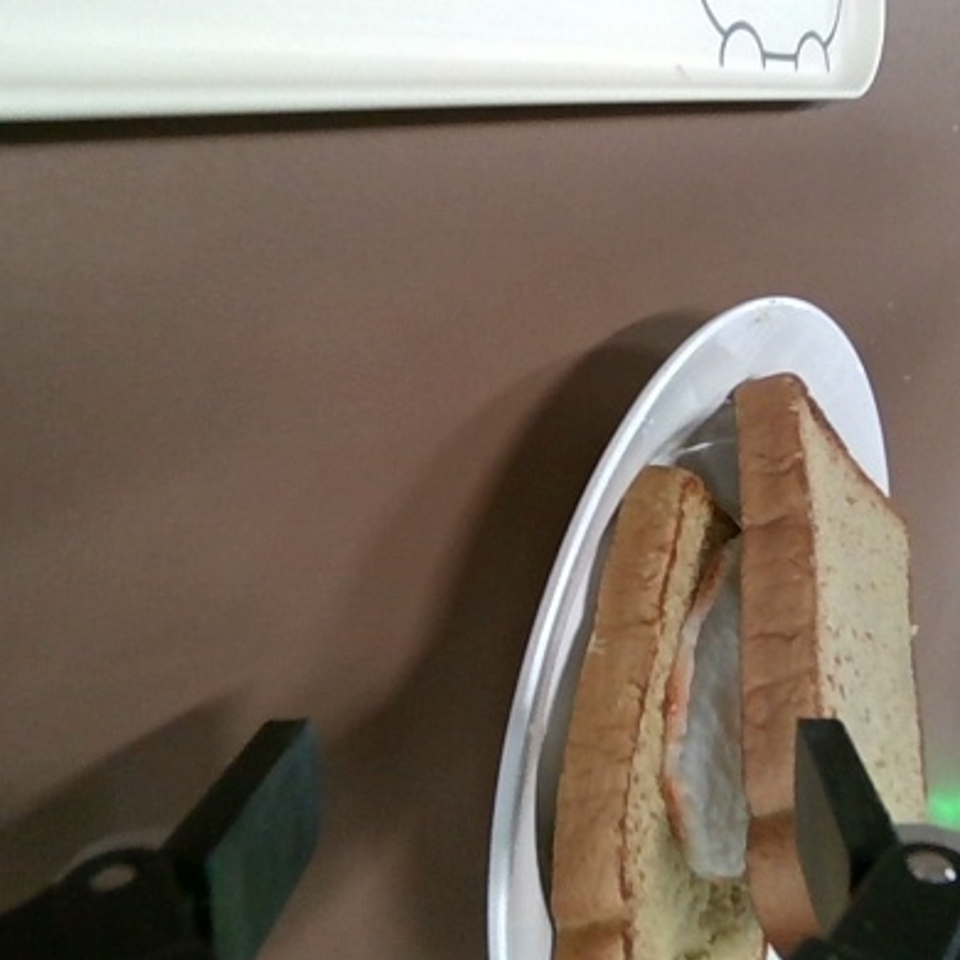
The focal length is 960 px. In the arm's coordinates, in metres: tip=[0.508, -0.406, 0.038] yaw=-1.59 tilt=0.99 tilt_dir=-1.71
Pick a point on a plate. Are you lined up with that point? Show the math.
Plate: pixel (683, 422)
Going straight down, the gripper lands at: (383, 687)
Error right in the image ≈ 0.092 m
Error up in the image ≈ 0.037 m
Image right, in the arm's axes = (cos(yaw), sin(yaw)) = (cos(-1.59), sin(-1.59)) = (-0.019, -1.000)
Image up, in the arm's axes = (-sin(yaw), cos(yaw)) = (1.000, -0.019)
Move = error right · image right + error up · image up = 0.092 · (-0.019, -1.000) + 0.037 · (1.000, -0.019) = (0.035, -0.093) m
New position = tip + move = (0.508, -0.406) + (0.035, -0.093) = (0.543, -0.499) m
Distance to move = √(0.035² + (-0.093)²) = 0.099 m
Lined up (within 0.02 m)? 0.099 ≥ 0.02, so no
